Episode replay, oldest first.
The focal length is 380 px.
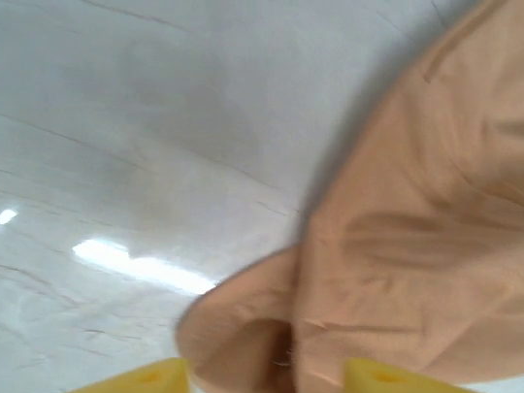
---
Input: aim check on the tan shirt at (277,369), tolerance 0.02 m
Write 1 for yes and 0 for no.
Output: 0
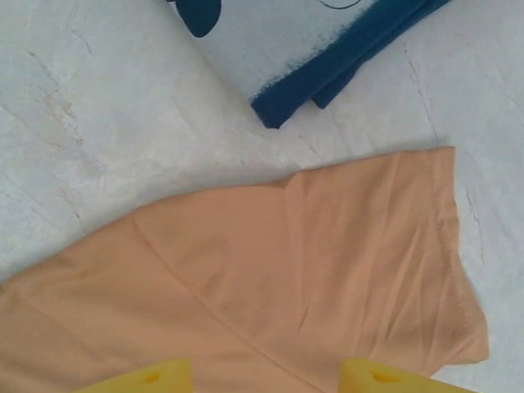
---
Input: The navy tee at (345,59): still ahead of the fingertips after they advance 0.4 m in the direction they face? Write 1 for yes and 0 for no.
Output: 0
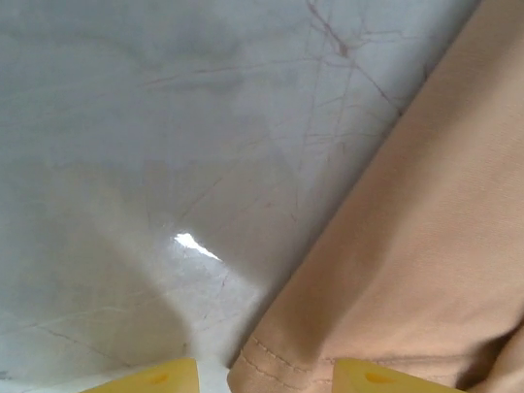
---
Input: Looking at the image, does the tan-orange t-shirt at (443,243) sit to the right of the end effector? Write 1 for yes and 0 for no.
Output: 1
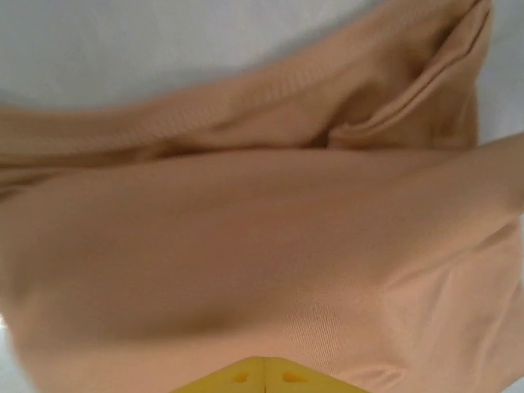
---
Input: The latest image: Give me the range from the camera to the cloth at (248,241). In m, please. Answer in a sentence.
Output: In camera coordinates, the cloth at (248,241) has a depth of 0.137 m.
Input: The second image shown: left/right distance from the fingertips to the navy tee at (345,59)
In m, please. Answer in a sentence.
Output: Measured left/right from the fingertips, the navy tee at (345,59) sits 0.043 m to the right.
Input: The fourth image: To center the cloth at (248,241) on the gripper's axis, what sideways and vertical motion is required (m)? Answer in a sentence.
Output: For a straight-on approach to the cloth at (248,241), shift the end effector 0.005 m to the left and 0.010 m up.
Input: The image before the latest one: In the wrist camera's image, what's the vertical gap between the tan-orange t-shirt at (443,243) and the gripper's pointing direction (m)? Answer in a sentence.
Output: Seen from the wrist camera, the tan-orange t-shirt at (443,243) sits off the gripper axis vertically, at 0.027 m up.
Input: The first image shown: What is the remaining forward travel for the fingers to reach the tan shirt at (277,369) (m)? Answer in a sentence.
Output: The remaining forward travel before the fingers are even with the tan shirt at (277,369) is 0.049 m.
